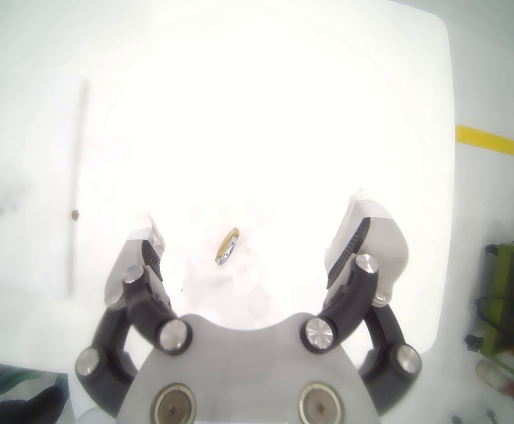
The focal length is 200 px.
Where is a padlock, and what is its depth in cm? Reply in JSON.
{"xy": [227, 250], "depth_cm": 26.8}
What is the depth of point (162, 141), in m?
0.261
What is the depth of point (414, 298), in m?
0.305
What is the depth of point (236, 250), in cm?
27.7
